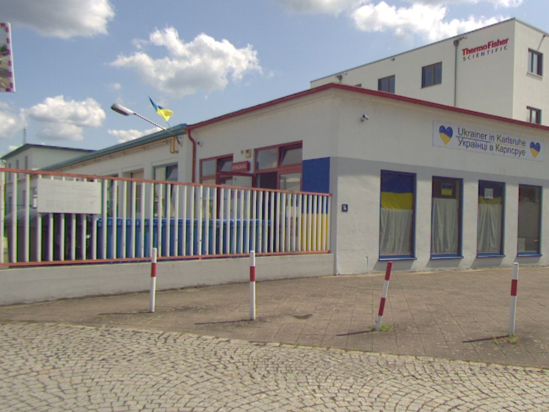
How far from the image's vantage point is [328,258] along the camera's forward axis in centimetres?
1309

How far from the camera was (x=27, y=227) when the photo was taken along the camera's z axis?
848 centimetres

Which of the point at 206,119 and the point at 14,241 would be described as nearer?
the point at 14,241

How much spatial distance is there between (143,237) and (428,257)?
838 centimetres

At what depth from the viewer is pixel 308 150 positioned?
14.2m

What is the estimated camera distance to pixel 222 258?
1092cm

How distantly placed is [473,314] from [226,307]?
378 centimetres

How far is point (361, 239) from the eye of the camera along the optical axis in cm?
1369

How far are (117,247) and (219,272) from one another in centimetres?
205

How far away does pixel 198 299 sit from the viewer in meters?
8.96

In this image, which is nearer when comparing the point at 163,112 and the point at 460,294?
the point at 460,294

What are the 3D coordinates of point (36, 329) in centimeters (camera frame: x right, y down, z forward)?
(-289, 146, 680)

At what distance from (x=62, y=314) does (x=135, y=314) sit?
3.18ft

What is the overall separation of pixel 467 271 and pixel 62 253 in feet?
34.3

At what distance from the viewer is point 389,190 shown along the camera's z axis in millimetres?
14242

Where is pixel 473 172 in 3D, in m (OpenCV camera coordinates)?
(5.99, -0.97, 15.75)

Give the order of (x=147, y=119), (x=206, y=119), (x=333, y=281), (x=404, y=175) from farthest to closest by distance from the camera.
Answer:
(x=147, y=119), (x=206, y=119), (x=404, y=175), (x=333, y=281)

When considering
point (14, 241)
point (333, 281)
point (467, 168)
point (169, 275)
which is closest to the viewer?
point (14, 241)

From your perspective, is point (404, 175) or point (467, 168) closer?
point (404, 175)

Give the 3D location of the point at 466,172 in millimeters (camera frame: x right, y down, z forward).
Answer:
(5746, -962, 15617)

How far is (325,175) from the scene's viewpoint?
44.5 feet

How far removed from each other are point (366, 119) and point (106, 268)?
24.8 ft

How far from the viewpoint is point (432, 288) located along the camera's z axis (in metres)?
10.8
